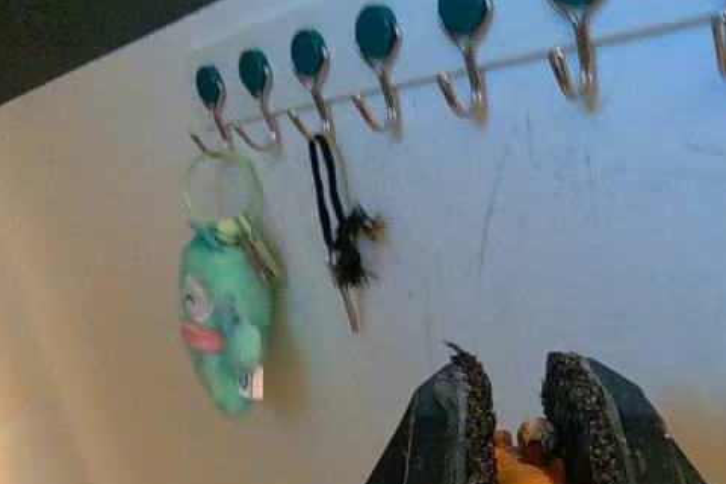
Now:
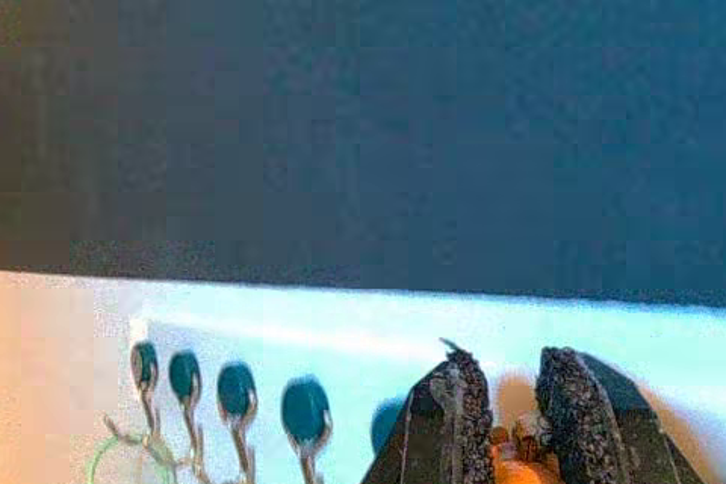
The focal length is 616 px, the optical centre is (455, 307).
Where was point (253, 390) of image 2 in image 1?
[324, 46]
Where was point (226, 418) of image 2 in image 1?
[304, 81]
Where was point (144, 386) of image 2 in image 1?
[213, 107]
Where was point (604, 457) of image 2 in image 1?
on the gripper
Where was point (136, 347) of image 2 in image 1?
[199, 74]
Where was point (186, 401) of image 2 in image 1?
[260, 92]
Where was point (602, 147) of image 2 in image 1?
out of view
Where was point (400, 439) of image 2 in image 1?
on the gripper
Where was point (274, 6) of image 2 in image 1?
out of view
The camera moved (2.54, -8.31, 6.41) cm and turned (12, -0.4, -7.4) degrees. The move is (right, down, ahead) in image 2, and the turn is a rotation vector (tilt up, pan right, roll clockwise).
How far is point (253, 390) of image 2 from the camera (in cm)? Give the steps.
In image 1: (324, 46)
Lens distortion: small
Corrected for the turn = (324, 46) rotated by (-12, 0.4, 7.4) degrees = (361, 174)
Shift in y = 174 − 390 = -216 px
Pixels from centre = 174 − 307 = -133 px
Depth = (focal length × move down − pixels from centre × move ahead) ÷ shift = (616 × (-8.31) − (-133) × 6.41) ÷ (-216) = (-5118.96 − (-852.53)) ÷ (-216) = -4266.43 ÷ (-216) = 19.8 cm
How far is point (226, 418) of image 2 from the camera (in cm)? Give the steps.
In image 1: (304, 81)
Lens distortion: small
Corrected for the turn = (304, 81) rotated by (-12, 0.4, 7.4) degrees = (337, 203)
Shift in y = 203 − 418 = -215 px
Pixels from centre = 203 − 307 = -104 px
Depth = (focal length × move down − pixels from centre × move ahead) ÷ shift = (616 × (-8.31) − (-104) × 6.41) ÷ (-215) = (-5118.96 − (-666.64)) ÷ (-215) = -4452.32 ÷ (-215) = 20.7 cm
